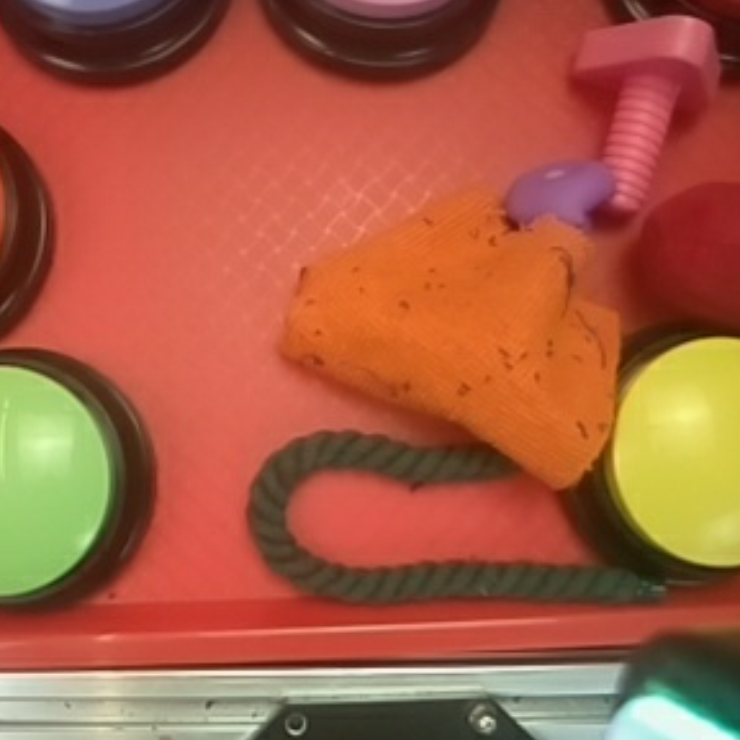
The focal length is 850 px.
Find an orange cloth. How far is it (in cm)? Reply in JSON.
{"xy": [453, 332], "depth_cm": 25.0}
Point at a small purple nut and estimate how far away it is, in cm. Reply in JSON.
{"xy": [553, 188], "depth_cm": 26.7}
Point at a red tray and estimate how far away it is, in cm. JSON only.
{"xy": [204, 540], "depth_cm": 28.8}
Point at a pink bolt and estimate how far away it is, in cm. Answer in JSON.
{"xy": [643, 101], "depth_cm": 27.2}
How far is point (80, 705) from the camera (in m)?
0.28
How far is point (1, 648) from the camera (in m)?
0.28
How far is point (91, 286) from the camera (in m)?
0.29
